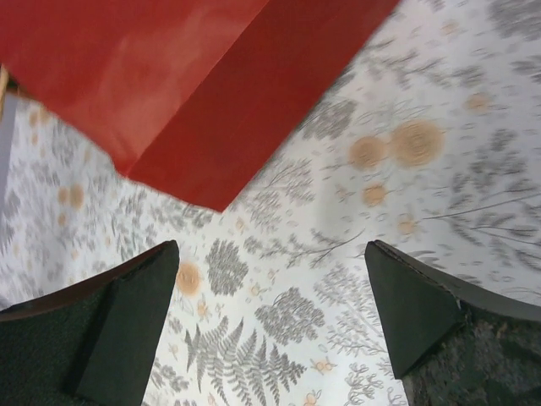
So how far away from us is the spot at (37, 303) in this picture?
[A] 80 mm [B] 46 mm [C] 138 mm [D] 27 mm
A
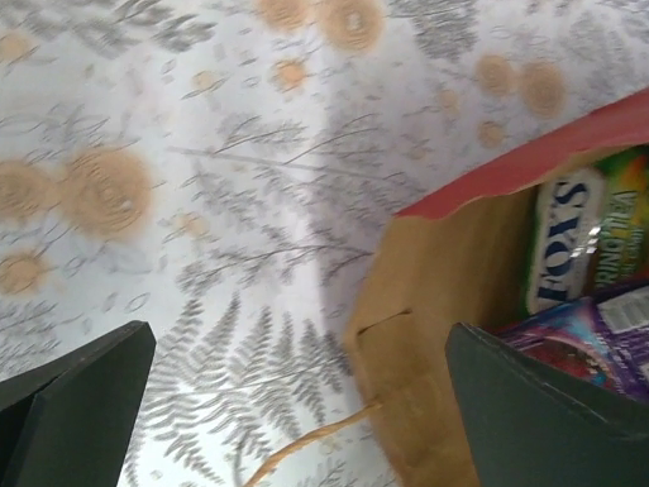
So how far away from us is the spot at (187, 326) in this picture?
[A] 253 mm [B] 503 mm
A
